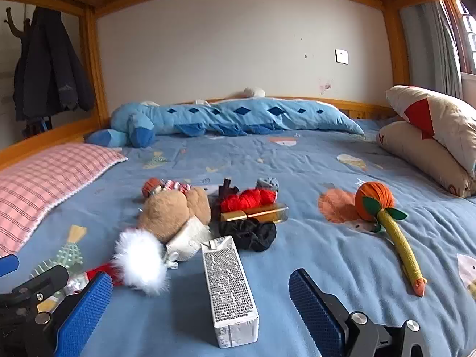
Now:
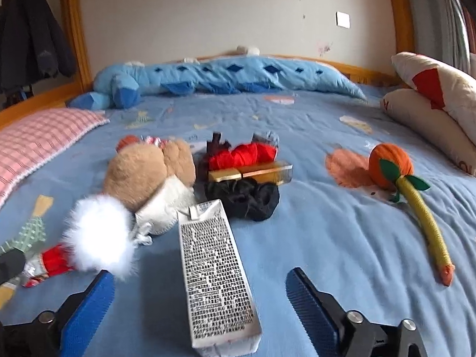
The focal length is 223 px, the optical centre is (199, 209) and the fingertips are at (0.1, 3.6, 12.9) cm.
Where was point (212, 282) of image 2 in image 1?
[226, 288]
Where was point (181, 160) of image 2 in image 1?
[199, 204]
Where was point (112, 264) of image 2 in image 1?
[149, 281]
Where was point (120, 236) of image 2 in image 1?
[156, 260]
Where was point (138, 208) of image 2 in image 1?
[167, 241]
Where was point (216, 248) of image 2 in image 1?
[229, 267]
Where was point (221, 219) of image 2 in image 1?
[232, 249]
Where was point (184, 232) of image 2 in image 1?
[206, 258]
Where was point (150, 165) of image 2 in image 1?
[177, 208]
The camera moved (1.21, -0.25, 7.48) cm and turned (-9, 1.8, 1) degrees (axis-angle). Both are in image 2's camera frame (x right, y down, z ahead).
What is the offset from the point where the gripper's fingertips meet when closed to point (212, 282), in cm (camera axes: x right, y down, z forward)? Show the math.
Match in image 1: (226, 288)
Lens distortion: too large to triangulate
Depth ≈ 12.5 cm
Right of the camera = (x - centre x) × depth / focal length = (212 - 199) × 12.5 / 223 = 0.7 cm
Down from the camera = (y - centre y) × depth / focal length = (282 - 209) × 12.5 / 223 = 4.1 cm
Offset = (right, down, depth) - fingertips = (0.7, 4.1, 12.5) - (0.1, 3.6, 12.9) = (0.6, 0.5, -0.4) cm
Between the fingers? yes
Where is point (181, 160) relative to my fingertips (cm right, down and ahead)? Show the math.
Match in image 1: (199, 204)
Lens distortion: too large to triangulate
Depth ≈ 26.9 cm
Right of the camera ≈ -2.2 cm
Down from the camera ≈ -6.1 cm
Offset = (right, down, depth) - fingertips = (-2.2, -6.1, 26.9) - (0.1, 3.6, 12.9) = (-2.3, -9.7, 14.0) cm
Between the fingers? no
